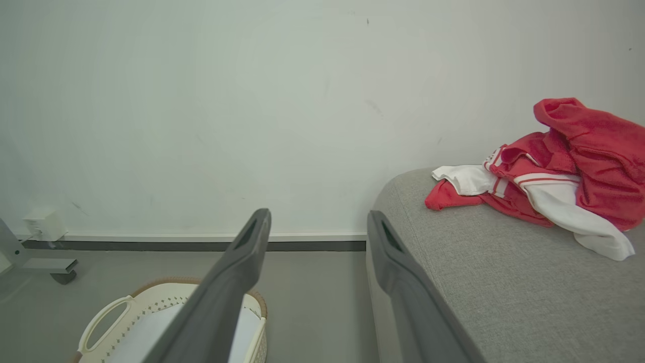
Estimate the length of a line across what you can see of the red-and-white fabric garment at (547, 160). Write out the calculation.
Real size ~ 15.0 cm
Endpoints: (531, 222), (565, 98)
Size in the image = sqrt((565 - 531)**2 + (222 - 98)**2) = 129 px
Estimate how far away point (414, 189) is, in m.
0.416
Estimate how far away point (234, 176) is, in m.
0.661
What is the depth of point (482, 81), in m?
0.509
